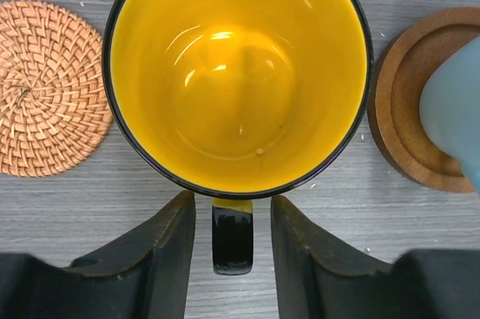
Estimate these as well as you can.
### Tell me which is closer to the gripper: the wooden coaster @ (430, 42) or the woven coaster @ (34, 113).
the woven coaster

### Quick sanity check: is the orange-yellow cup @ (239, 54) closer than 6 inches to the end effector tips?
yep

